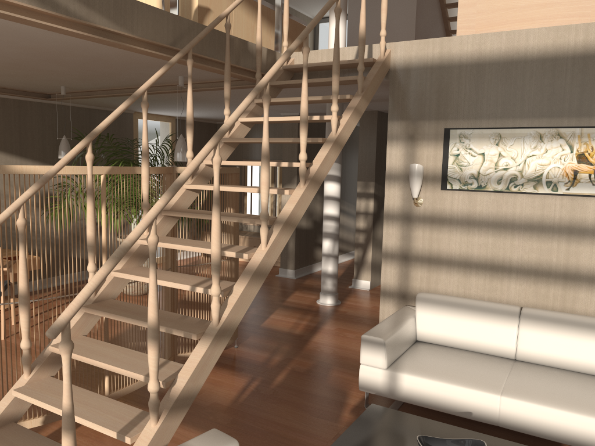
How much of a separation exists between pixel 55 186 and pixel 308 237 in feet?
11.8

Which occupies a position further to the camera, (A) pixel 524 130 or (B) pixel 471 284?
(B) pixel 471 284

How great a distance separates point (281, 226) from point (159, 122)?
19.2 ft

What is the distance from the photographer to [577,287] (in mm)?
3722

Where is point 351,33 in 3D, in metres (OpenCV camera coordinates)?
(0.86, -3.04, 8.28)

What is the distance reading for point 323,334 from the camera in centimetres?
513

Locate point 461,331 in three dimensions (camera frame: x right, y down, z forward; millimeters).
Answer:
(1171, 773, 3677)

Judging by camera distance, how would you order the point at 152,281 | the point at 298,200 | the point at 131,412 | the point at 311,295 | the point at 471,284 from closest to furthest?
the point at 152,281 → the point at 131,412 → the point at 298,200 → the point at 471,284 → the point at 311,295

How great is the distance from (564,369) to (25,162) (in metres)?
6.14

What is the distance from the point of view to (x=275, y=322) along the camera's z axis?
18.0 ft

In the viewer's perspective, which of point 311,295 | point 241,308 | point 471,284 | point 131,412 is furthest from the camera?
point 311,295

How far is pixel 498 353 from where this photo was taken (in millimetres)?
3548

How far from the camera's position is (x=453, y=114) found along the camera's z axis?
406 cm

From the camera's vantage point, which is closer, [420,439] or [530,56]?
[420,439]

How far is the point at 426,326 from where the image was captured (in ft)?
12.5

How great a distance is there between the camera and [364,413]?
9.50 feet

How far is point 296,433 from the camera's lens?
10.6 feet

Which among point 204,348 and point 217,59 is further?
point 217,59

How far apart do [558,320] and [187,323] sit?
2.41 meters

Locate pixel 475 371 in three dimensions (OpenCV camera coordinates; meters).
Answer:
(1.13, 0.95, 3.28)

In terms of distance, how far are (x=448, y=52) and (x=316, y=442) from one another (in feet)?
9.89

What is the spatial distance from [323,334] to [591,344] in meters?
2.48

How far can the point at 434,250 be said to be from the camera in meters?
4.23
